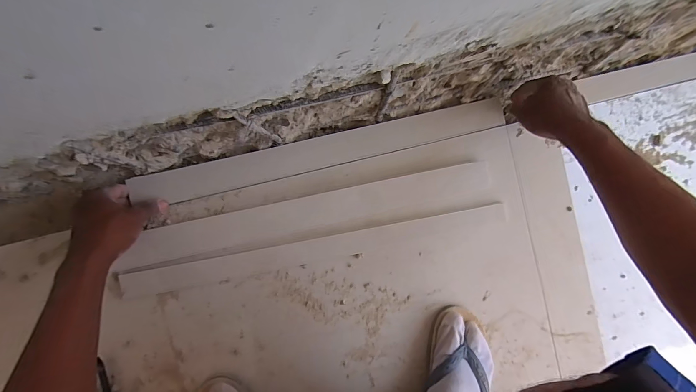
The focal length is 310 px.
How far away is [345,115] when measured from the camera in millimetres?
486

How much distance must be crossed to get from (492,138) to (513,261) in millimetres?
210

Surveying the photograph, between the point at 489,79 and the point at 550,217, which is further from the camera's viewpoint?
the point at 550,217

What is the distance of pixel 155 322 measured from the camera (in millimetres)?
472

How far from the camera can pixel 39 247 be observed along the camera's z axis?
0.462m

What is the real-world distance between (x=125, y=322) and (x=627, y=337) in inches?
32.45

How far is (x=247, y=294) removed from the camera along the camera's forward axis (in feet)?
1.594

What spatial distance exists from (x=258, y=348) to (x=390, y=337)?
21.1 cm

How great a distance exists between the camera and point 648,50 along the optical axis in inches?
20.94

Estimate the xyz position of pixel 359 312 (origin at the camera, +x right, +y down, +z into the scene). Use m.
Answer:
(0.018, 0.187, 0.505)

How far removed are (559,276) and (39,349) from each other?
0.700 meters

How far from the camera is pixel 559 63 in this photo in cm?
50.9

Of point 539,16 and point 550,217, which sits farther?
point 550,217

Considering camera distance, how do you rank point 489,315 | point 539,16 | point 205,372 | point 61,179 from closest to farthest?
point 539,16, point 61,179, point 205,372, point 489,315

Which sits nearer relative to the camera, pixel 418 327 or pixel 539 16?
pixel 539 16

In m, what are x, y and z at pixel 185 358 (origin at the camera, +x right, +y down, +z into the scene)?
(-0.248, 0.248, 0.481)

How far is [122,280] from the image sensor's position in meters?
0.450

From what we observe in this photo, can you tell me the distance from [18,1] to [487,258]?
2.254 feet

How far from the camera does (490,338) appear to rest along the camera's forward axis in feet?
1.742

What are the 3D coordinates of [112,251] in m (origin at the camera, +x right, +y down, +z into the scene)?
(-0.273, 0.065, 0.365)

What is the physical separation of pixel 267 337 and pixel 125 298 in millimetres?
213

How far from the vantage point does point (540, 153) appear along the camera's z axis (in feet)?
1.761

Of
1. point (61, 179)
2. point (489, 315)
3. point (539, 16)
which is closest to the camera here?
point (539, 16)
